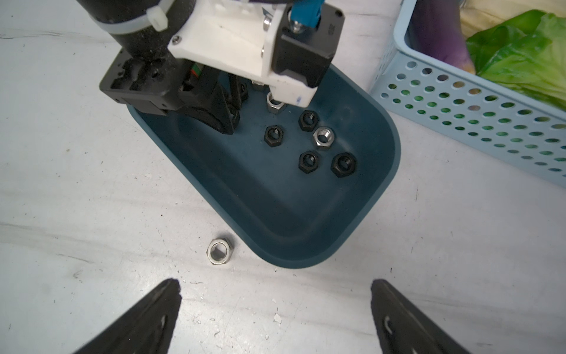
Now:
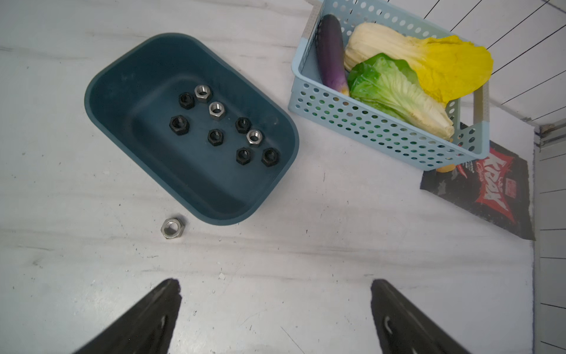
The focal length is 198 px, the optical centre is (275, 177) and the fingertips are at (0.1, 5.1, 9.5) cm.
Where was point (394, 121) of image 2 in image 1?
[564, 120]
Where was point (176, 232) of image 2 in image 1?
[224, 257]
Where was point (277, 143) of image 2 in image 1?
[354, 147]
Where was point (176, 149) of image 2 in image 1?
[225, 148]
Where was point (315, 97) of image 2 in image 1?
[421, 81]
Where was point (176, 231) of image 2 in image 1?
[224, 255]
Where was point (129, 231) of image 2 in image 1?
[171, 248]
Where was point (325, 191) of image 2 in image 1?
[418, 215]
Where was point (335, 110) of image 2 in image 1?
[450, 101]
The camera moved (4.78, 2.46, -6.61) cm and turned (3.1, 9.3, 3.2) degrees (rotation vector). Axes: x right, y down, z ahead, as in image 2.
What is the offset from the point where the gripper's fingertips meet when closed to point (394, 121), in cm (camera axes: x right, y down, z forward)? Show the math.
Same point in image 1: (564, 120)
Lens distortion: small
Without the rotation = (564, 120) rotated by (-3.1, -9.3, -3.2) degrees = (477, 128)
Shift in x = 477 − 394 = 83 px
Pixels from centre = 477 − 275 = 202 px
Depth = (focal length × move right − pixels from centre × move ahead) ÷ shift = (198 × 4.78 − 202 × (-6.61)) ÷ 83 = (946.44 − (-1335.22)) ÷ 83 = 2281.66 ÷ 83 = 27.5 cm
Right of the camera ≈ 16.5 cm
Down from the camera ≈ -7.3 cm
From the fingertips = (right, down, depth) − fingertips = (16.5, -7.3, 27.5) − (0.1, 5.1, 9.5) = (16.4, -12.4, 18.0) cm
If I closed now, would that point be between the fingertips? no
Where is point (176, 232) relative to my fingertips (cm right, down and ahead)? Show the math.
Same point in image 1: (224, 257)
Lens distortion: small
Without the rotation = (224, 257) rotated by (-3.1, -9.3, -3.2) degrees = (191, 279)
Shift in y = 279 − 232 = 47 px
Pixels from centre = 279 − 177 = 102 px
Depth = (focal length × move down − pixels from centre × move ahead) ÷ shift = (198 × 2.46 − 102 × (-6.61)) ÷ 47 = (487.08 − (-674.22)) ÷ 47 = 1161.3 ÷ 47 = 24.7 cm
Right of the camera ≈ -12.4 cm
Down from the camera ≈ 6.4 cm
From the fingertips = (right, down, depth) − fingertips = (-12.4, 6.4, 24.7) − (0.1, 5.1, 9.5) = (-12.5, 1.3, 15.2) cm
If I closed now, would that point be between the fingertips? no
